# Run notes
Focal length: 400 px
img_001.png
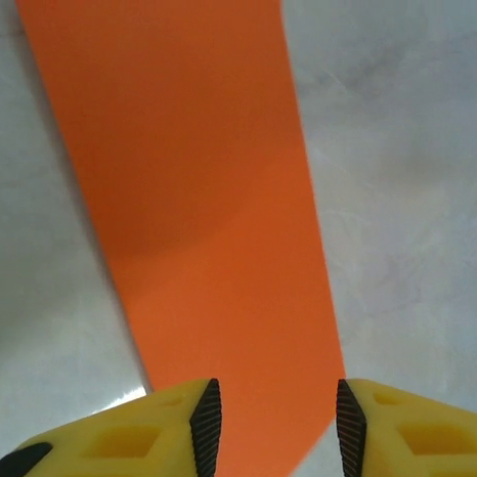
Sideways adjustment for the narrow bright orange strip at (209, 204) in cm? left: 2.3 centimetres
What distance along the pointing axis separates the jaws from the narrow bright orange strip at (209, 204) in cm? approximately 6.2 centimetres
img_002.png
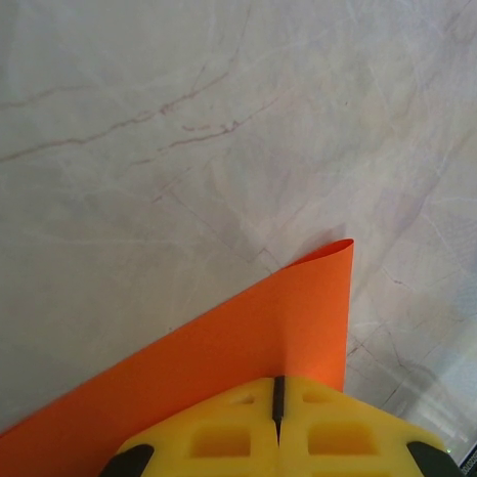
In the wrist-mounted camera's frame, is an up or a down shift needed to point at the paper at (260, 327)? up
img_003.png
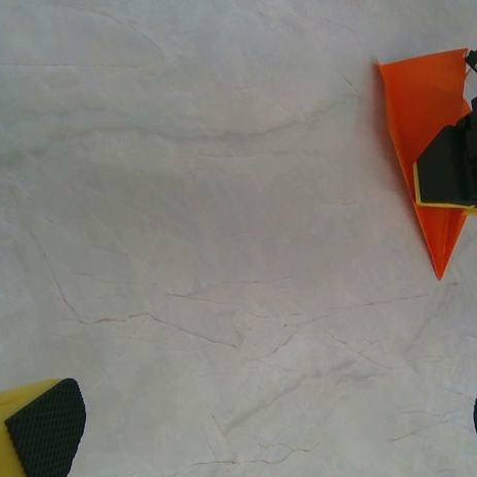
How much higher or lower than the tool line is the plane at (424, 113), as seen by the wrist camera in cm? up: 2.4 centimetres
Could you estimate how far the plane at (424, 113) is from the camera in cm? approximately 35.2 centimetres
